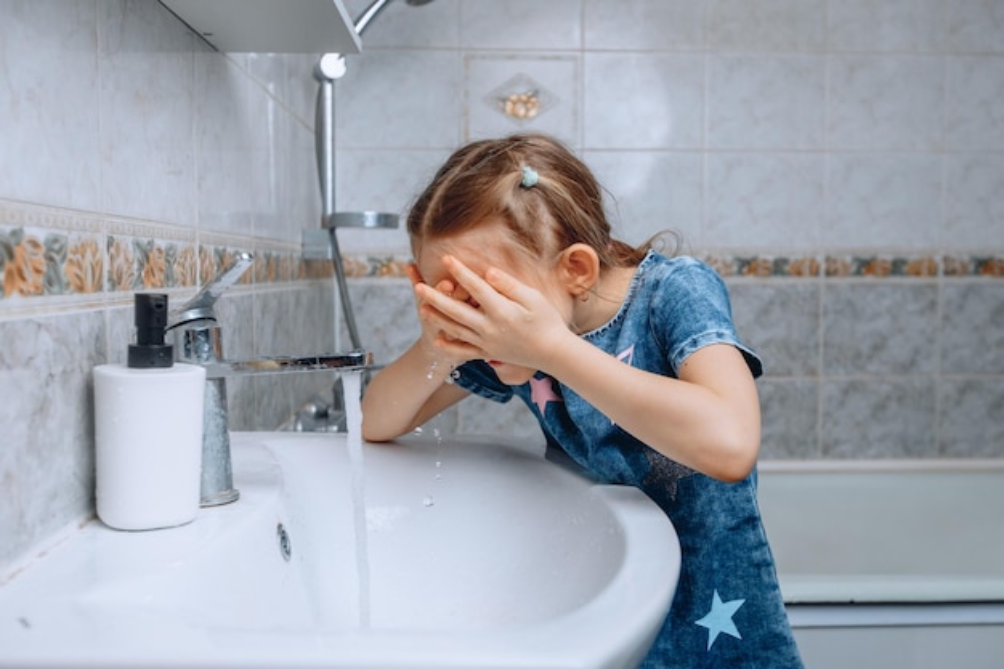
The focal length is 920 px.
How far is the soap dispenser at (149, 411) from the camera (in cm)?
54.1
